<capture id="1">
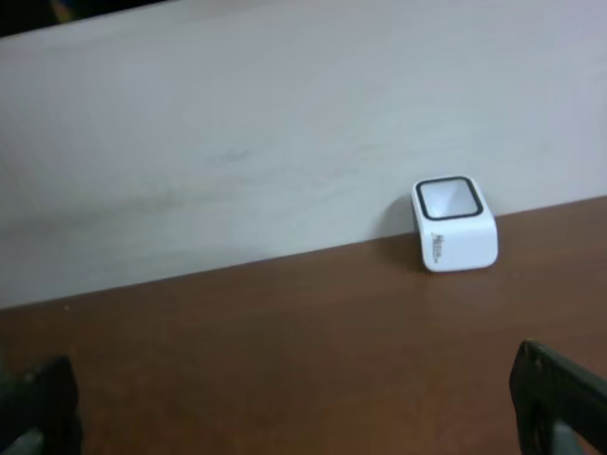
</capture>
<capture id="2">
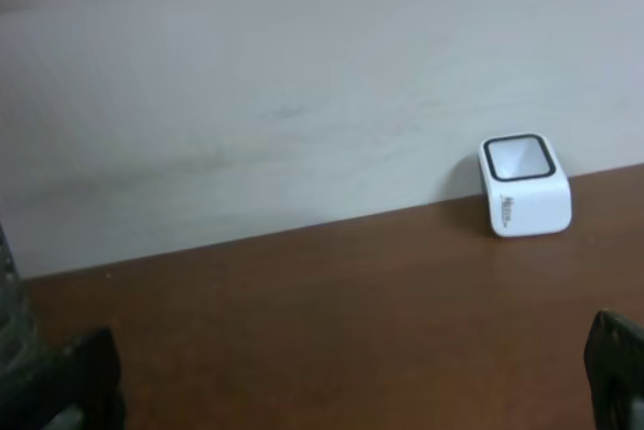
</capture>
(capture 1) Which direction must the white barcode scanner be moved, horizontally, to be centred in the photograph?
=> left
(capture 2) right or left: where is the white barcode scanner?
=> right
